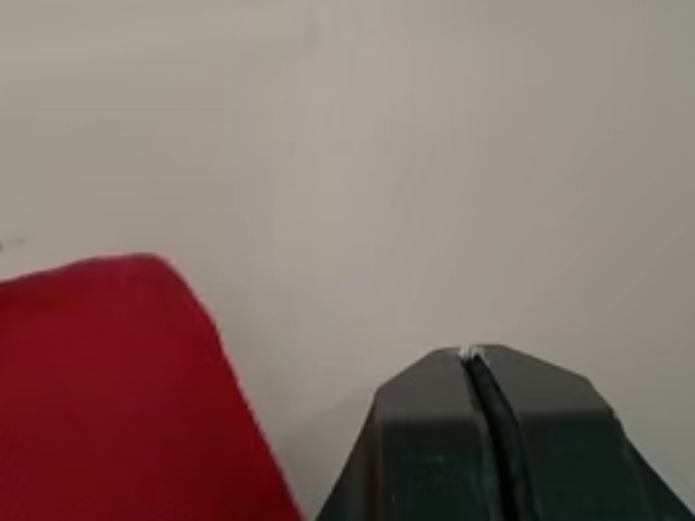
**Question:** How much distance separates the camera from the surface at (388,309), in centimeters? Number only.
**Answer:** 10.3

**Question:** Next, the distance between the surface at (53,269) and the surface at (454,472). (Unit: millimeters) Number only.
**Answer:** 54

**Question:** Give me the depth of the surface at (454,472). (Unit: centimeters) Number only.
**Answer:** 6.9

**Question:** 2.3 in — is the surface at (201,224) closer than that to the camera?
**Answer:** Nope

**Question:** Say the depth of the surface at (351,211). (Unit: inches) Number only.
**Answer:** 4.3

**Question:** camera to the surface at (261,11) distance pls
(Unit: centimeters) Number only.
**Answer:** 12.3

